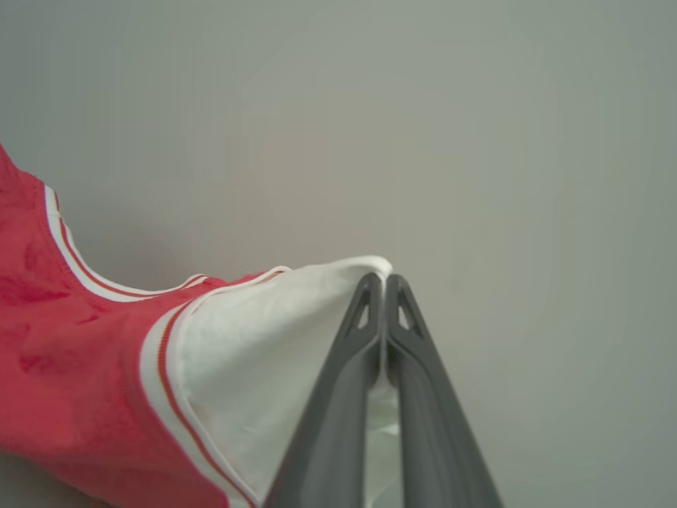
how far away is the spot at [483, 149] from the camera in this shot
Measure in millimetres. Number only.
280
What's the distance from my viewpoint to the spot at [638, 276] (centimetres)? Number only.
25.4
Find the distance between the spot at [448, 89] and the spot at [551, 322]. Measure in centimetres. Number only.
22.1
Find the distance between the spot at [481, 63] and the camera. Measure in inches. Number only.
10.6
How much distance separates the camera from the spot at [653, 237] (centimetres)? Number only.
24.6
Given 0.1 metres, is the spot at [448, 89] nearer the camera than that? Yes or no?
No.
